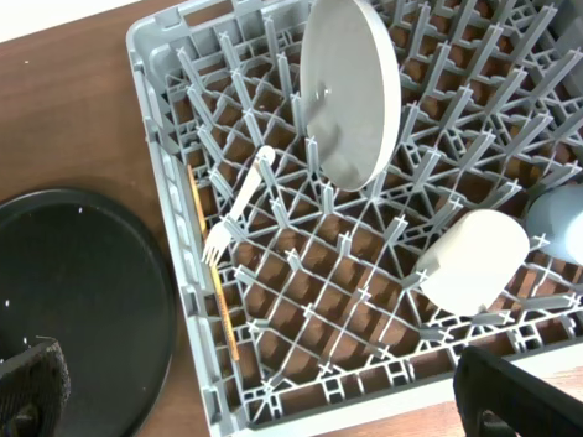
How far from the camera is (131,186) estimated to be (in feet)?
1.707

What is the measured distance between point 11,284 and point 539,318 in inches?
24.36

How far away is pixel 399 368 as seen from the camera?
424mm

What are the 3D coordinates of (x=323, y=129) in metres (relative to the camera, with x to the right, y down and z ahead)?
(0.036, -0.102, 0.464)

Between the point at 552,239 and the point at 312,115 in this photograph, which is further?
the point at 312,115

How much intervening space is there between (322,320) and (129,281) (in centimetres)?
23.9

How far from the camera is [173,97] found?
1.754ft

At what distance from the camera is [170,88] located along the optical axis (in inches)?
21.02

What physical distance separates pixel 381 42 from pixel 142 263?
0.359 meters

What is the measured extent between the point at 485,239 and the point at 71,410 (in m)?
0.480

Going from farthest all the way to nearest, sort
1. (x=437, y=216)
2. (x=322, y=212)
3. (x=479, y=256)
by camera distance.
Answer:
(x=322, y=212) > (x=437, y=216) > (x=479, y=256)

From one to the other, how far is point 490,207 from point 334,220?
6.34 inches

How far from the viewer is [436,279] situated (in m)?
0.391

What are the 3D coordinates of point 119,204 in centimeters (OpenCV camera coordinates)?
(-22.0, -1.7, 49.5)

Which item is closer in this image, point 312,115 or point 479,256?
point 479,256

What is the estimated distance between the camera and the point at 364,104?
1.188 feet

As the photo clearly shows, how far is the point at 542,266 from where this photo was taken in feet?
1.440

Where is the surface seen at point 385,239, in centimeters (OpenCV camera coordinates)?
(10.1, 2.3, 44.7)

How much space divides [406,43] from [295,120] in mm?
179

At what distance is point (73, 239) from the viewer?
0.502 meters

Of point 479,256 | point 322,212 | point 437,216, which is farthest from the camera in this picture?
point 322,212

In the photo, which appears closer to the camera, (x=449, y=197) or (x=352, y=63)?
(x=352, y=63)

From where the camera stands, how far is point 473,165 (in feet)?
1.498
